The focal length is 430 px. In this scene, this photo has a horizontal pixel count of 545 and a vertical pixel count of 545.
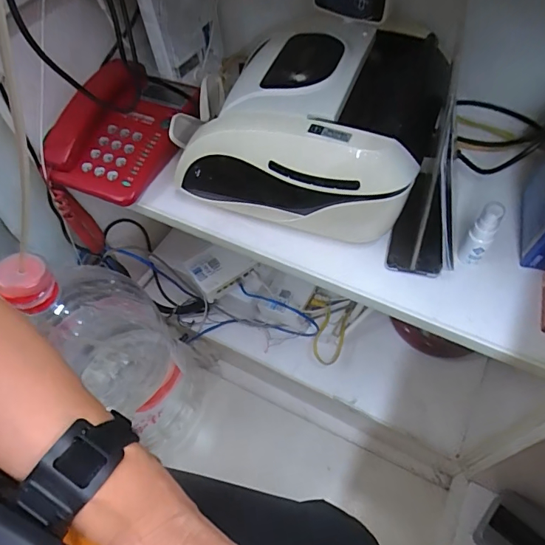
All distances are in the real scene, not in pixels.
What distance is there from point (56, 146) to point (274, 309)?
17.48 inches

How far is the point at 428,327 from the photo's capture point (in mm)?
444

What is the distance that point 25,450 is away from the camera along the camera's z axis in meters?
0.248

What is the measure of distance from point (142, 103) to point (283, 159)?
295 millimetres

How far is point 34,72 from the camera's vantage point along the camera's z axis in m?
0.472

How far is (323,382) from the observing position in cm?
79.7

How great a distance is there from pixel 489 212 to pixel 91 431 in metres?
0.387

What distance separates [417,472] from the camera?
793 millimetres

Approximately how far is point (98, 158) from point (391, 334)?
1.865 feet

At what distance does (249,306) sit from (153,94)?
16.52 inches

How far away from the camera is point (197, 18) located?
56.8 centimetres

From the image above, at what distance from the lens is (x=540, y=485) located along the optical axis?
60.0cm

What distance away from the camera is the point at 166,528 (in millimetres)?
237

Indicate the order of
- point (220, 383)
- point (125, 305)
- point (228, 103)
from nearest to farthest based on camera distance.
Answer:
point (228, 103) → point (125, 305) → point (220, 383)

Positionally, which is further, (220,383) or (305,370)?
(220,383)

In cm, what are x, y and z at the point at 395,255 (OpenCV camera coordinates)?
(13.4, -1.9, 47.2)

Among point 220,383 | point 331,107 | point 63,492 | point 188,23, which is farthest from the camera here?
point 220,383

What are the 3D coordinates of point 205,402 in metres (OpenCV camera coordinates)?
(-0.145, 0.282, 0.942)

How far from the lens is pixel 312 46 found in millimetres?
455

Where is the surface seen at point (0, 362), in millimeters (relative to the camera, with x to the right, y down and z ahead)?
(-160, 53, 254)

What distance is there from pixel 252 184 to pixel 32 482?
1.117ft

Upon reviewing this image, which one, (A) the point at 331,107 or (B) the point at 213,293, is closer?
(A) the point at 331,107

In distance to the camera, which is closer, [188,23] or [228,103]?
[228,103]
